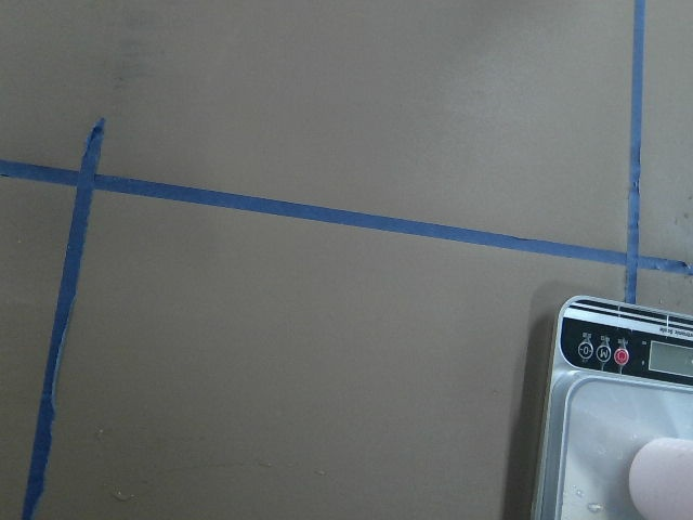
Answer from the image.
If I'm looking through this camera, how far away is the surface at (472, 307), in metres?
0.365
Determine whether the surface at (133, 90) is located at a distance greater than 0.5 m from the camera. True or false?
False.
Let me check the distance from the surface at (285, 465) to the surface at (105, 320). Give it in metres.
0.148
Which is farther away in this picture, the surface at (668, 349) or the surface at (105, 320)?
surface at (668, 349)
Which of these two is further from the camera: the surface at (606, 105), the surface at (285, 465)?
surface at (606, 105)
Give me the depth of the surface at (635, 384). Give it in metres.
0.351
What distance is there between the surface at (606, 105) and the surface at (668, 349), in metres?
0.195
